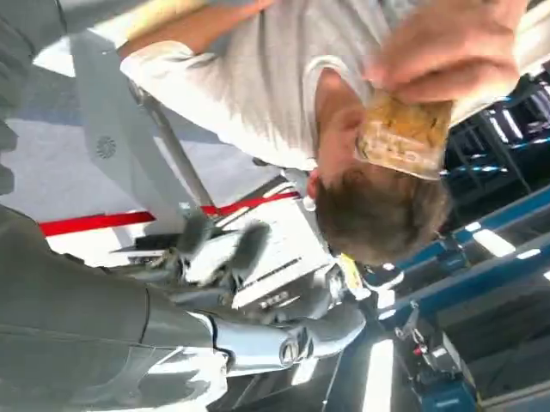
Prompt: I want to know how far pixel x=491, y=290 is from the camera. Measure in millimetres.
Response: around 3520 millimetres

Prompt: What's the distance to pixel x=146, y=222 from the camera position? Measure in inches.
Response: around 56.7 inches

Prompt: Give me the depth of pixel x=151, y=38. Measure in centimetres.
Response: around 61.4 centimetres

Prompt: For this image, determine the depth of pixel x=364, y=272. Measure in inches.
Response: around 83.2 inches

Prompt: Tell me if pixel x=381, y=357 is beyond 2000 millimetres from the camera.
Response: yes

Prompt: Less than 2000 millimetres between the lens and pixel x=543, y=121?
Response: no

